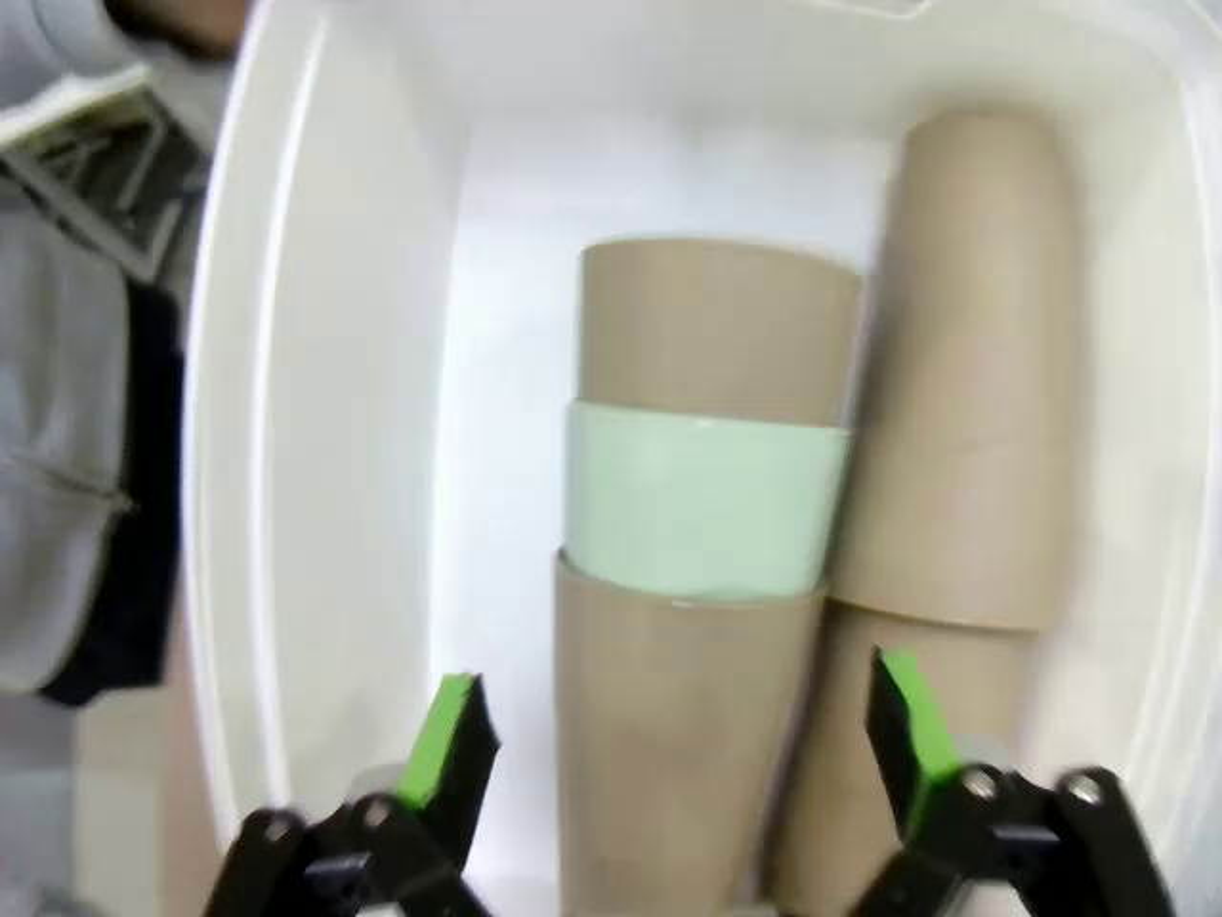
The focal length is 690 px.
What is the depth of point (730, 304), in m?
0.150
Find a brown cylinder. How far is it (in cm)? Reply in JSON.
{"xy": [999, 507], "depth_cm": 17.6}
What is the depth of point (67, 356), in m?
0.395
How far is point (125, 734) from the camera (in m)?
1.300
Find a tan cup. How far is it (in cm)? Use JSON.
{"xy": [715, 329], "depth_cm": 15.1}
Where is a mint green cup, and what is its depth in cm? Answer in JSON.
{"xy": [684, 507], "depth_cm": 15.8}
